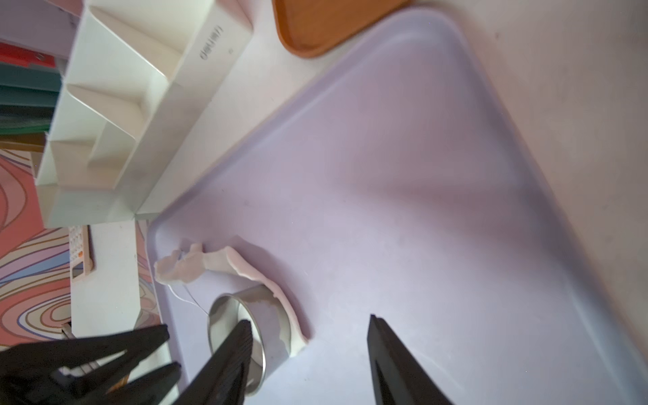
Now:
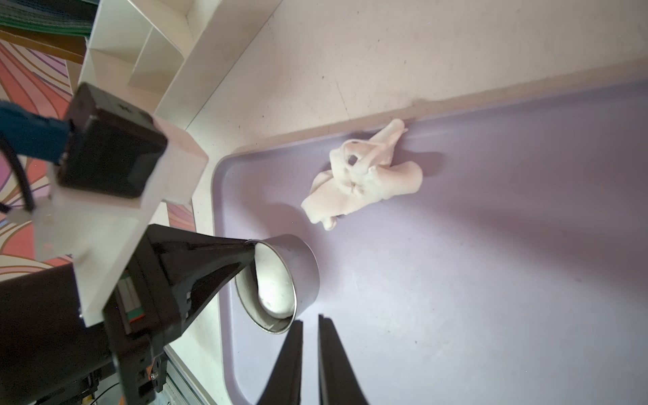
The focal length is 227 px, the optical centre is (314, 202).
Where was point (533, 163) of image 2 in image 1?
[403, 210]
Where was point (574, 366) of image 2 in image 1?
[460, 375]
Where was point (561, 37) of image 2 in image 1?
[401, 120]
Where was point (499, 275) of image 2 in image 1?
[398, 304]
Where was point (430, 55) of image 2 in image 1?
[324, 131]
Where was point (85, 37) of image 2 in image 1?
[45, 132]
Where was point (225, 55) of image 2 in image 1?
[174, 134]
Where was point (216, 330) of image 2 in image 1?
hidden
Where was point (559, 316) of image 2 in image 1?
[442, 333]
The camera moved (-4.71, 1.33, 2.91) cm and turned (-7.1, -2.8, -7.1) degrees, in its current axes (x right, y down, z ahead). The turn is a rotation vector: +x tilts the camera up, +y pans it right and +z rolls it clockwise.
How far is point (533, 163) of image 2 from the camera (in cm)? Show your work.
Match in image 1: (403, 210)
Lens distortion: small
With the camera's turn undone = (403, 210) rotated by (7.1, 2.8, 7.1) degrees = (416, 194)
Parallax in x = 416 - 533 = -117 px
Pixels from centre = 416 - 314 = 102 px
Depth = (focal length * move right - pixels from centre * move ahead) / parallax = (227 * (-4.71) - 102 * 2.91) / (-117) = (-1069.17 - 296.82) / (-117) = -1365.99 / (-117) = 11.7 cm
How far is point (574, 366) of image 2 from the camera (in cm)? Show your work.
Match in image 1: (460, 375)
Lens distortion: small, but non-square pixels can throw off triangulation
Depth by eye ≈ 11.2 cm
